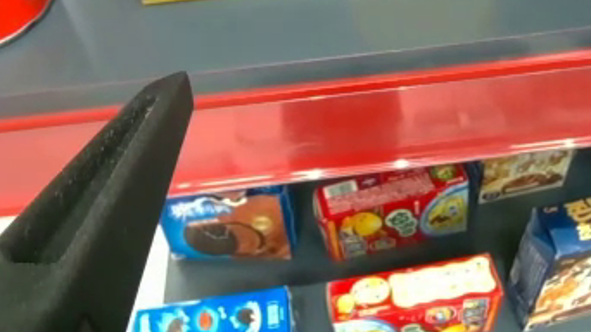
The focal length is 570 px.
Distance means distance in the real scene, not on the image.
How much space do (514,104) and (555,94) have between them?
0.016 m

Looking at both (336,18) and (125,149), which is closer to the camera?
(125,149)

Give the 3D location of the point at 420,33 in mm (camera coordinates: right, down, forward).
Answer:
(48, -50, 209)

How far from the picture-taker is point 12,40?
235 millimetres

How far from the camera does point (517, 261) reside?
0.477 m

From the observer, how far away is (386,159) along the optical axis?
0.218 meters

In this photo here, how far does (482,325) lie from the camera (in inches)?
19.64

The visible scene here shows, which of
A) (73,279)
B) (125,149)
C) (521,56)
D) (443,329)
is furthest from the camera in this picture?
(443,329)

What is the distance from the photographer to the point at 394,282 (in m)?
0.472

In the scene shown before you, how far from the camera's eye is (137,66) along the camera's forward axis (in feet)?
0.711

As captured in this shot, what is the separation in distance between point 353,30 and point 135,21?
0.288 ft

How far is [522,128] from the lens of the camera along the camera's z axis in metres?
0.211

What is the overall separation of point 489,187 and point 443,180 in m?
0.083

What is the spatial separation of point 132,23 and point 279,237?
36.4 cm

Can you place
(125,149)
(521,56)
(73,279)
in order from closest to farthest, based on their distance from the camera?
1. (73,279)
2. (125,149)
3. (521,56)

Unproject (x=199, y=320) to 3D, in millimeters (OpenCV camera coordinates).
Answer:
(-75, 124, 479)

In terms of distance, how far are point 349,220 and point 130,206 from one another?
17.57 inches

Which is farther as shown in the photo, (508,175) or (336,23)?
(508,175)

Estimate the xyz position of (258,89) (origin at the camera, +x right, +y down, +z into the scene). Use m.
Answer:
(-0.013, -0.028, 0.209)

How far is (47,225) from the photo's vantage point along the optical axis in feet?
0.293

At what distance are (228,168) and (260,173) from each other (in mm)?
12

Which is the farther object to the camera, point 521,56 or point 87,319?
point 521,56

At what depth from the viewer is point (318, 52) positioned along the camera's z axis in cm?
21.0
